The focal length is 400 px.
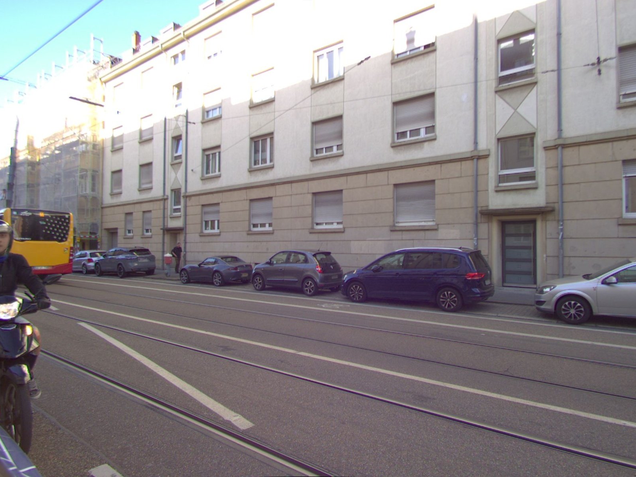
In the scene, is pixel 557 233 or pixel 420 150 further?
pixel 420 150

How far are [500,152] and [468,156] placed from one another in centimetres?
103

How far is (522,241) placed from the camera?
13.4 metres

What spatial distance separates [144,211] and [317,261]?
59.5ft

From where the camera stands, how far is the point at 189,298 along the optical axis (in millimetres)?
12062

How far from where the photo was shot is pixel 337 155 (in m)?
17.3

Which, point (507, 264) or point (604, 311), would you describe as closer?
point (604, 311)

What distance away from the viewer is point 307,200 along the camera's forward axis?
1834 centimetres

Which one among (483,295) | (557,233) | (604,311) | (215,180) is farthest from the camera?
(215,180)

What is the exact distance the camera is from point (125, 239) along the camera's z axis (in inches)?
1121

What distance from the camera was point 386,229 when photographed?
15906 millimetres

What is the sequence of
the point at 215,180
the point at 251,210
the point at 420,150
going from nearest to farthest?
the point at 420,150 → the point at 251,210 → the point at 215,180

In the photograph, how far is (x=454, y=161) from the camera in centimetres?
1428

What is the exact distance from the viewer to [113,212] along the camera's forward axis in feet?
97.1

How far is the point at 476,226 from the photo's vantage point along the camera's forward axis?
13694mm

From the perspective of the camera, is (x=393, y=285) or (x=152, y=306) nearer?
(x=152, y=306)

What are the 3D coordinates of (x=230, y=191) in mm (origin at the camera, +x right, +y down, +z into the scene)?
(-4818, -2481, 21648)

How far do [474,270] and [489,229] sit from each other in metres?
4.02

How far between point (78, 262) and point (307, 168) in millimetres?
10607

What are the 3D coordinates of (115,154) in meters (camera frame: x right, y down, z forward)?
(-15.39, -6.19, 29.79)

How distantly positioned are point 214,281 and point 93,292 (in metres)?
4.59

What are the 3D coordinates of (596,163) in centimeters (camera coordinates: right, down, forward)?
(815, -212, 1180)

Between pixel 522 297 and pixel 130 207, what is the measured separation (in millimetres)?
25709
